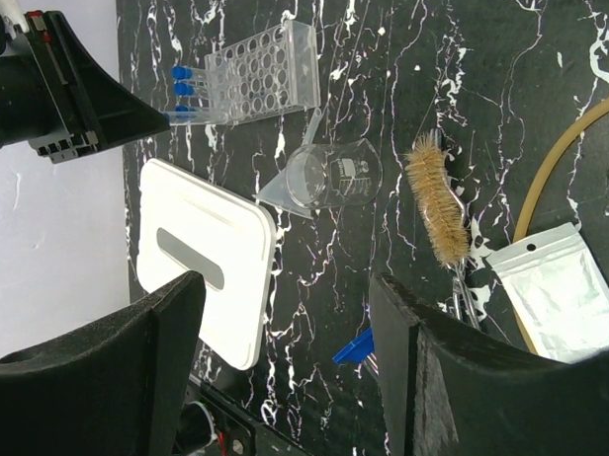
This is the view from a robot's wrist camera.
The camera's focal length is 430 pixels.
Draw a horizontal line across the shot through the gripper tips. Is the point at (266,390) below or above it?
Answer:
The point at (266,390) appears below the gripper tips in the shot.
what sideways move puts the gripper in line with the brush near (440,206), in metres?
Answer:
Maybe 0.106 metres to the right.
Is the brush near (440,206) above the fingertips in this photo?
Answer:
Yes.
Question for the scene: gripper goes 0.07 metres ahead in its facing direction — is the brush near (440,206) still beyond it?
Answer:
yes
